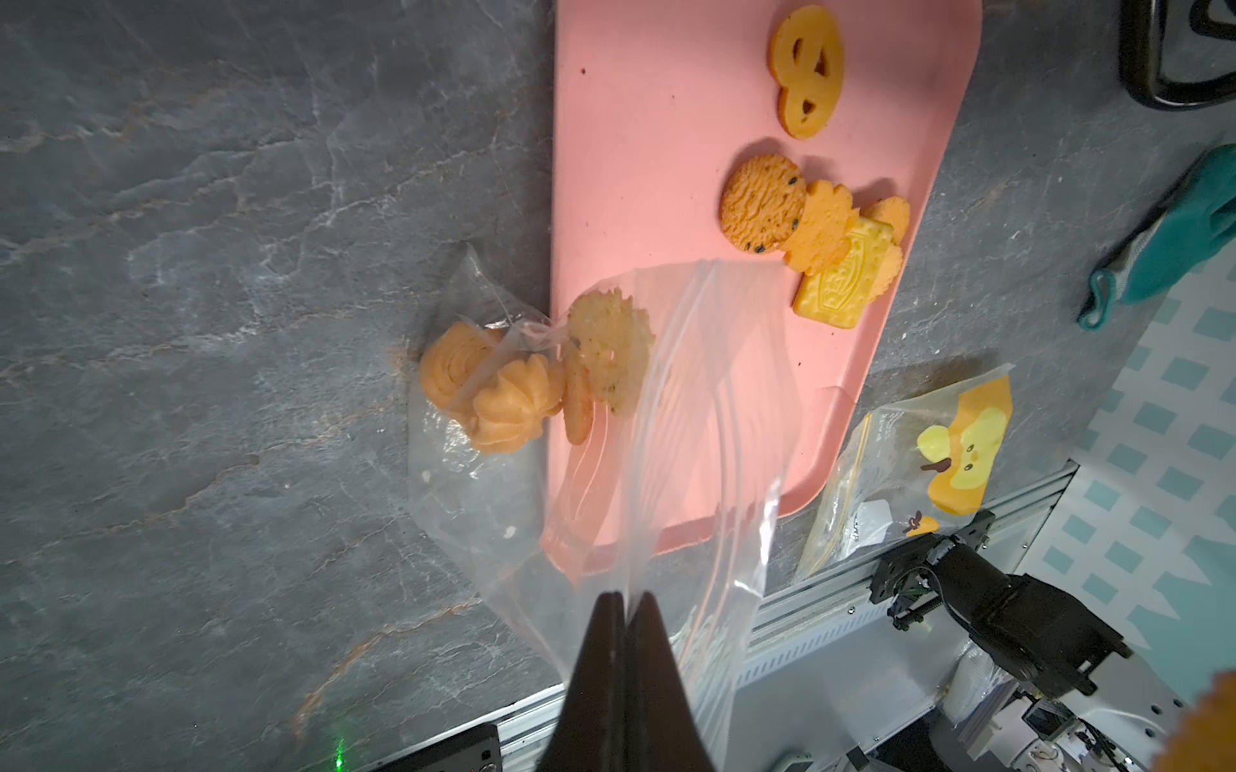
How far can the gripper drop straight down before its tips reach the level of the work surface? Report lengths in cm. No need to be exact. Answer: 13 cm
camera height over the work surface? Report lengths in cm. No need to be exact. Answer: 19 cm
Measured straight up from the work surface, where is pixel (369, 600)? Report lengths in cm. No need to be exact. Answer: 0 cm
